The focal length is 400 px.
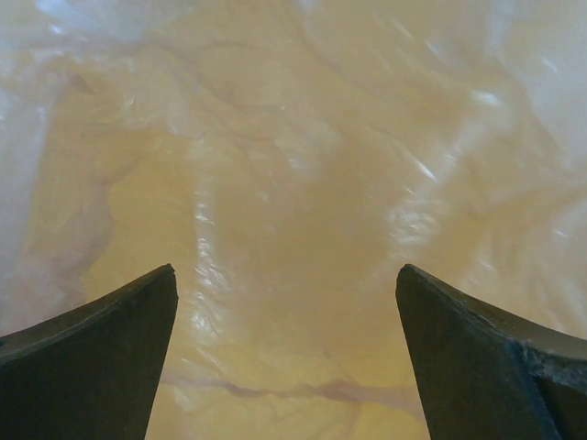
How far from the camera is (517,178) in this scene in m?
0.272

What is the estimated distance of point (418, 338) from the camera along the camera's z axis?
12.5 centimetres

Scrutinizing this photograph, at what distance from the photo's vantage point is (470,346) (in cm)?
8.9

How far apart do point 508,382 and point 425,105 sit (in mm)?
226

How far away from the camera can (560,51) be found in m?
0.257

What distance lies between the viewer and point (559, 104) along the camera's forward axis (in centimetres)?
26.3

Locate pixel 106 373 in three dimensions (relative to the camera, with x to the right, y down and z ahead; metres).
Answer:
(-0.044, 0.036, 0.091)

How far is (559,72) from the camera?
0.851ft

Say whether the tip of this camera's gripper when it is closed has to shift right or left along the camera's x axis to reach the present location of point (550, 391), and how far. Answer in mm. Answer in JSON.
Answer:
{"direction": "right", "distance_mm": 43}

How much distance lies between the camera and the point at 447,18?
0.844ft

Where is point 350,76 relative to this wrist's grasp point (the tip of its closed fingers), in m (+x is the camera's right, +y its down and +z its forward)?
(0.041, -0.116, 0.117)

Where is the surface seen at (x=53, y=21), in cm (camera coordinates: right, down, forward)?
(-16.5, -13.7, 27.0)

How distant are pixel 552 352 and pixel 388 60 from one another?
0.236 metres

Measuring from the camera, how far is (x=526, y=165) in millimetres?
270

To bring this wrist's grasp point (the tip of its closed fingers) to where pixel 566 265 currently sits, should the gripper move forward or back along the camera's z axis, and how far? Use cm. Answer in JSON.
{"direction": "forward", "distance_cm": 13.1}

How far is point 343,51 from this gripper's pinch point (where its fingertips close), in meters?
0.178

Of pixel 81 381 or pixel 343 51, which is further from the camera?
pixel 343 51

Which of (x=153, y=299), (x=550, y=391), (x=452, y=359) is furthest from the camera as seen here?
(x=153, y=299)

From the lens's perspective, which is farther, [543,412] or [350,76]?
[350,76]

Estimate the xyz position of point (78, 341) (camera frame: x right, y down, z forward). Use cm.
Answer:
(-4.4, 2.5, 8.0)

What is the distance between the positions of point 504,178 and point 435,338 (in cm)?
20.3

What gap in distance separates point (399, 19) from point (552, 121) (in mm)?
122

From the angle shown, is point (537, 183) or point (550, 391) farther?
point (537, 183)

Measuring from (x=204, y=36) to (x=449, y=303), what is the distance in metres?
0.242

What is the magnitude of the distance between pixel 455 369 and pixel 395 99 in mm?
209

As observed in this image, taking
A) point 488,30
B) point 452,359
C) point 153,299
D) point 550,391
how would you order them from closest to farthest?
1. point 550,391
2. point 452,359
3. point 153,299
4. point 488,30

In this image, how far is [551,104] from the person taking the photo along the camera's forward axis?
0.263m
